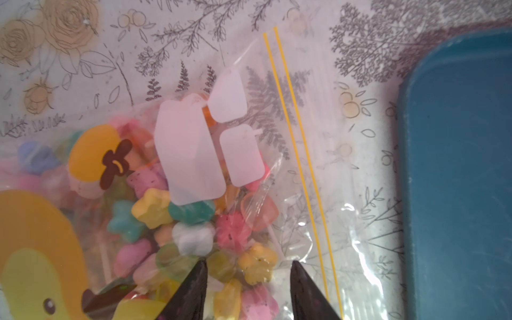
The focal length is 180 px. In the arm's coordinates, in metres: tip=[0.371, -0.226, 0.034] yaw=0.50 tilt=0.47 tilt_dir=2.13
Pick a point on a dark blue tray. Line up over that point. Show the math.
Dark blue tray: at (456, 91)
Going straight down, the gripper lands at: (250, 248)
Error right in the image ≈ 0.120 m
Error up in the image ≈ 0.091 m
Image right, in the arm's axes = (cos(yaw), sin(yaw)) = (cos(0.50), sin(0.50)) = (0.878, 0.479)
Image up, in the arm's axes = (-sin(yaw), cos(yaw)) = (-0.479, 0.878)
Move = error right * image right + error up * image up = 0.120 * (0.878, 0.479) + 0.091 * (-0.479, 0.878) = (0.062, 0.137) m
Goal = tip + move = (0.371, -0.226) + (0.062, 0.137) = (0.433, -0.089) m
Distance to move = sqrt(0.062^2 + 0.137^2) = 0.150 m
Lined up already (within 0.02 m)? 0.150 >= 0.02, so no
